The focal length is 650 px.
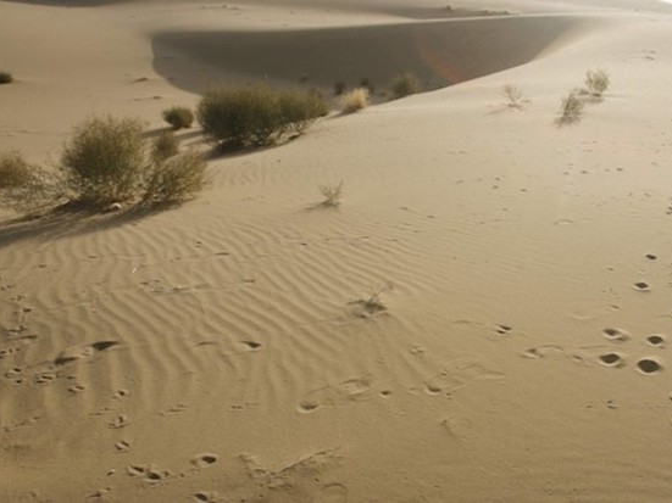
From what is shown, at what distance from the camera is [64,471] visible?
3271mm

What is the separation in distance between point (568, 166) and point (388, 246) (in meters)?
3.74

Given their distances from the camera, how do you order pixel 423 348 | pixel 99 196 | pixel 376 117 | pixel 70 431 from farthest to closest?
pixel 376 117, pixel 99 196, pixel 423 348, pixel 70 431

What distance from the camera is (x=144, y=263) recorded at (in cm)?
588

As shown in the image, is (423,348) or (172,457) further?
(423,348)

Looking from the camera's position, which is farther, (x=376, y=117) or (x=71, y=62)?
(x=71, y=62)

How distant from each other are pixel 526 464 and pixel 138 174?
21.8ft

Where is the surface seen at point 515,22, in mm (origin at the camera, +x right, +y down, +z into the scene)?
(9466, -12108, 34085)

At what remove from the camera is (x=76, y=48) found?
107 ft

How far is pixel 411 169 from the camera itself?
914 centimetres

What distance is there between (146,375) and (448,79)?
90.6 ft

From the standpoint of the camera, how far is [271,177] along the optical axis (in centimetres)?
954

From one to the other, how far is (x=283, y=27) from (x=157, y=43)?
284 inches

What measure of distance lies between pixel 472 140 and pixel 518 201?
358cm

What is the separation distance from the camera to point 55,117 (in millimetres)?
18789

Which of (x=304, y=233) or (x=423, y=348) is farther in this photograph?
(x=304, y=233)

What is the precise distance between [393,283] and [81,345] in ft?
7.88

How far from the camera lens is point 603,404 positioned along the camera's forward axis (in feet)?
11.6

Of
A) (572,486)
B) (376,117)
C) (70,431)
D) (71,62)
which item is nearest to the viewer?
(572,486)

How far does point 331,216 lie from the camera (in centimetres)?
715

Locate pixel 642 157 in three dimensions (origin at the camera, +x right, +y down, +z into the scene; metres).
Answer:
(4.20, -1.29, 8.86)

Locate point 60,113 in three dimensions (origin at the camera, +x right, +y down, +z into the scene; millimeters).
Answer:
(-8284, -4143, 19414)

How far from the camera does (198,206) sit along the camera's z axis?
25.9 feet
